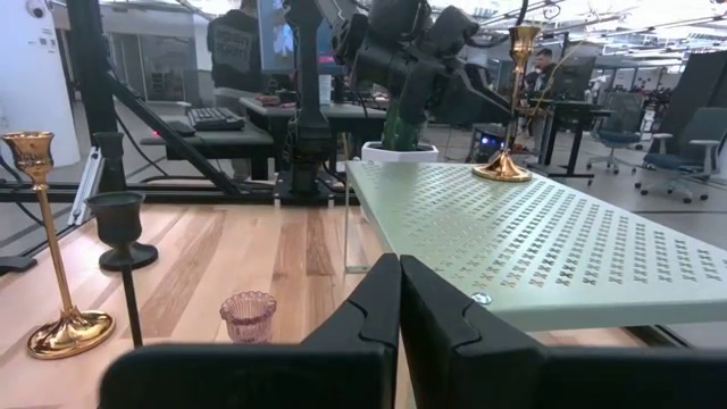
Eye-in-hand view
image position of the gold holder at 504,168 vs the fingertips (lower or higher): higher
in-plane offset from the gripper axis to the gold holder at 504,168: 15 cm to the right, then 5 cm down
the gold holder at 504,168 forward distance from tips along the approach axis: 32 cm
